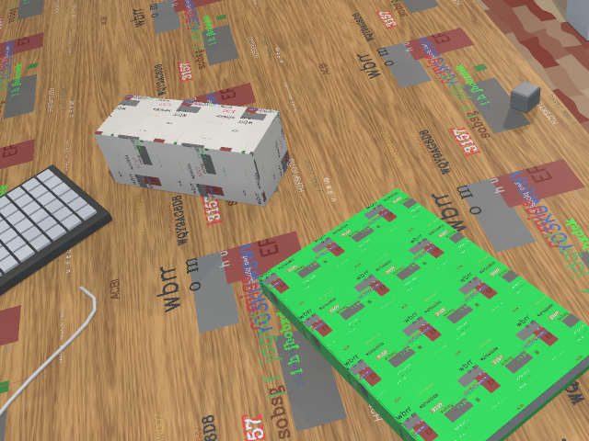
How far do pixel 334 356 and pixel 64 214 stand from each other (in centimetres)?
35.7

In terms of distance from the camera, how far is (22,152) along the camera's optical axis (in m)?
0.91

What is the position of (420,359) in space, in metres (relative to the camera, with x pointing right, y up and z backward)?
(0.099, -0.110, -0.577)

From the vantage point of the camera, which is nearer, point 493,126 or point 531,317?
point 531,317

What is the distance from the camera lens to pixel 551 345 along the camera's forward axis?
0.57m

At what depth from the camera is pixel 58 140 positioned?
915mm

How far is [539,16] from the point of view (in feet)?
6.84

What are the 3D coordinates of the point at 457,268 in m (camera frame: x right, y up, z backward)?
(0.142, -0.042, -0.635)

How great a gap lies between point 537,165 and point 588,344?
237 millimetres

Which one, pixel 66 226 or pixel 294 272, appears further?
pixel 66 226

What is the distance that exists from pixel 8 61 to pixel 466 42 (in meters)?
0.66

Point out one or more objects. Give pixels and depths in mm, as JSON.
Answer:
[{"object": "box", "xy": [195, 148], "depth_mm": 740}]

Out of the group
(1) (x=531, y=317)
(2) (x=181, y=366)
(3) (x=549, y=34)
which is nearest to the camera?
(1) (x=531, y=317)

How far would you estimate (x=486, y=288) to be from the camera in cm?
61.5

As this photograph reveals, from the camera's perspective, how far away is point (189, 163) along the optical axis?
761mm

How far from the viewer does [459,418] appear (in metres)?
0.54

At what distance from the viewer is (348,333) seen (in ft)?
1.99

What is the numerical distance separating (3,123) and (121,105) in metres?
0.24
